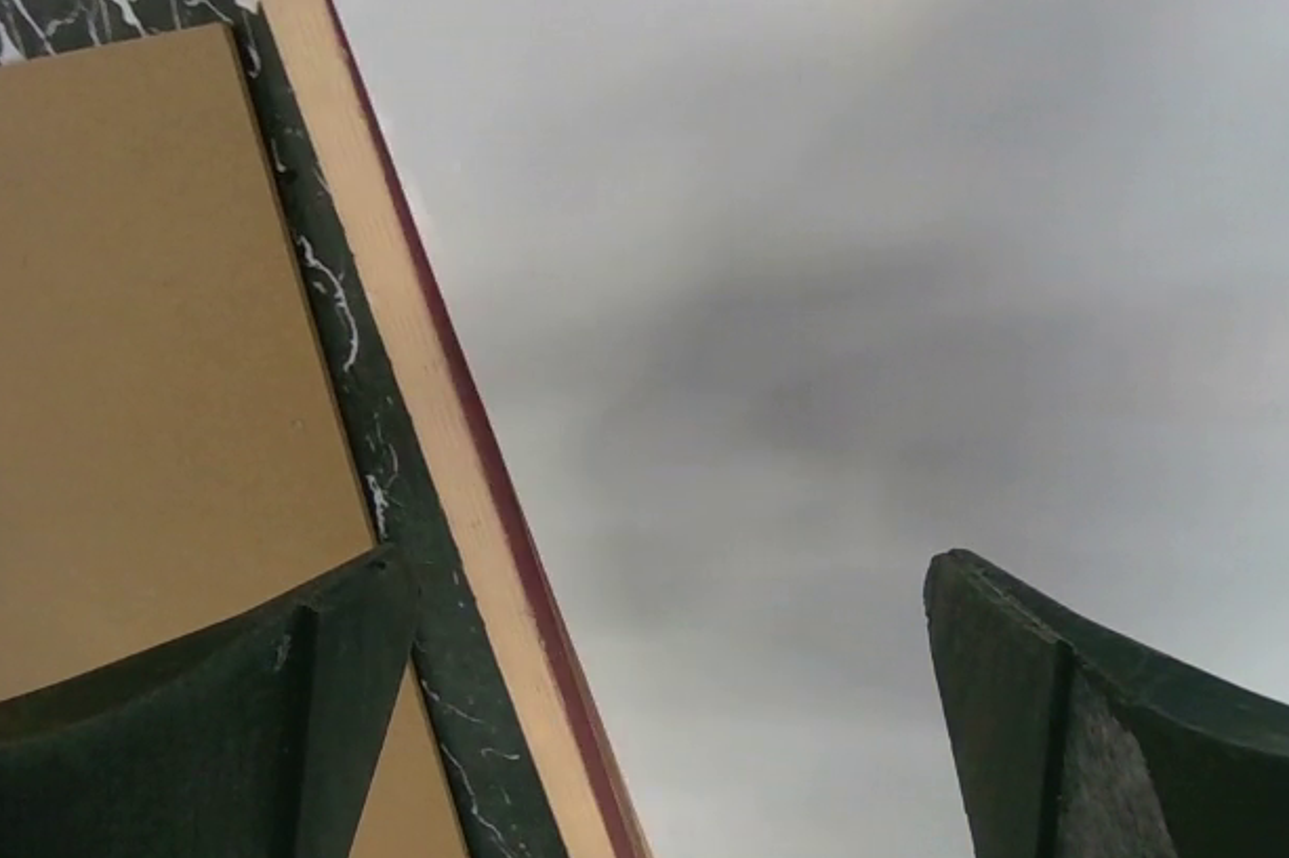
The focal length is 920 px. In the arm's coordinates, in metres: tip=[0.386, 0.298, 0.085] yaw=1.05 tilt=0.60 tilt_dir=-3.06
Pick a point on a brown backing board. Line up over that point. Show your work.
Brown backing board: pixel (91, 486)
Spot straight below the gripper: (780, 433)
Error right in the picture ~ -0.225 m
Error up in the picture ~ -0.045 m
Picture right, in the arm's axes = (cos(yaw), sin(yaw)) = (cos(1.05), sin(1.05)) = (0.498, 0.867)
Picture up, in the arm's axes = (-sin(yaw), cos(yaw)) = (-0.867, 0.498)
Move = error right * picture right + error up * picture up = -0.225 * (0.498, 0.867) + (-0.045) * (-0.867, 0.498) = (-0.073, -0.217) m
New position = tip + move = (0.386, 0.298) + (-0.073, -0.217) = (0.313, 0.081) m
Length of the move = sqrt((-0.073)**2 + (-0.217)**2) = 0.229 m
Lined up already (within 0.02 m)? 0.229 >= 0.02, so no
